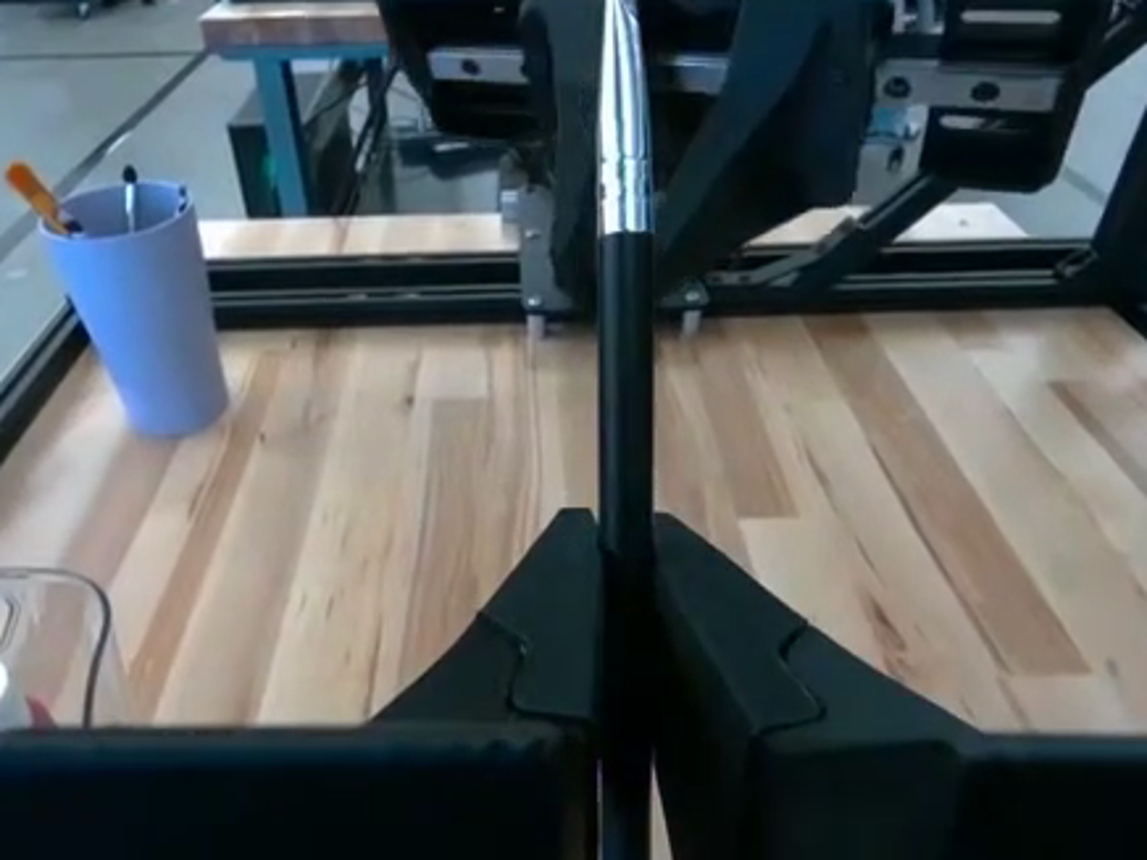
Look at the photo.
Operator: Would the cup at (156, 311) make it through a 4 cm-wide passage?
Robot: no
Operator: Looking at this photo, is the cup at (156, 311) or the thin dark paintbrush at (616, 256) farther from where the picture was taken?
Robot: Looks like the cup.
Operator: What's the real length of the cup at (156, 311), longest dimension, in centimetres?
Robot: I'd put the cup at (156, 311) at 14.3 cm.
